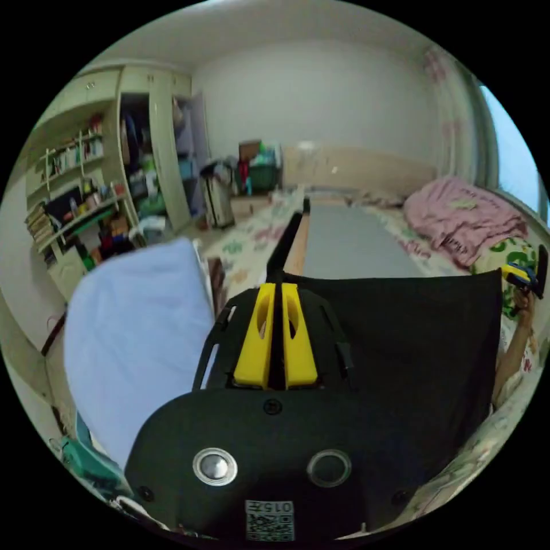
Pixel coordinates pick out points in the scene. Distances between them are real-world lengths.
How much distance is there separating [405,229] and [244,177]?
5.405 ft

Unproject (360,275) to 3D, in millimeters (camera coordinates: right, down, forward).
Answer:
(249, -16, 442)

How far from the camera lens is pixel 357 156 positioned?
1385 millimetres

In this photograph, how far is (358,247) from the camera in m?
0.585

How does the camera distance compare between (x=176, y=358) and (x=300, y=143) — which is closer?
(x=176, y=358)

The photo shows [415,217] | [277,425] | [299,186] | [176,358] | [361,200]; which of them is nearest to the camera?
[277,425]

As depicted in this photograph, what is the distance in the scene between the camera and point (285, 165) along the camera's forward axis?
1.688 metres

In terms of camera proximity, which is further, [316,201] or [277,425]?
[316,201]

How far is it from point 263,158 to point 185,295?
186.7 centimetres

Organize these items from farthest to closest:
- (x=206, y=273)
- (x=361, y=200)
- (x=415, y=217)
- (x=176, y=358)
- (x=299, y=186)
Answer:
(x=299, y=186), (x=361, y=200), (x=415, y=217), (x=206, y=273), (x=176, y=358)

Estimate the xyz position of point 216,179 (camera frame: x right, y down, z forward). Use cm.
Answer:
(-72.9, -121.2, 163.5)

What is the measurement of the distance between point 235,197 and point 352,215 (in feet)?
4.195

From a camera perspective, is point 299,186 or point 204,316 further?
point 299,186

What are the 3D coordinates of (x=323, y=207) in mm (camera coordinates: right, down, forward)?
(349, -552, 1112)

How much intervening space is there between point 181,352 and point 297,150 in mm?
2162

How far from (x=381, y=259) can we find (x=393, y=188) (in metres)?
1.723

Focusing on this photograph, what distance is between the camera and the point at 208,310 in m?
0.220

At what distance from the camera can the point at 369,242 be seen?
0.622 meters

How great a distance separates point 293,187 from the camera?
1805mm

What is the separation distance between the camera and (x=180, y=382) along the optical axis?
14.5 centimetres

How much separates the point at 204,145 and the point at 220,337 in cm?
270.5

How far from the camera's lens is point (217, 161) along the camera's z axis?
1.598 m

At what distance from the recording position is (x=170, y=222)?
1.829 metres
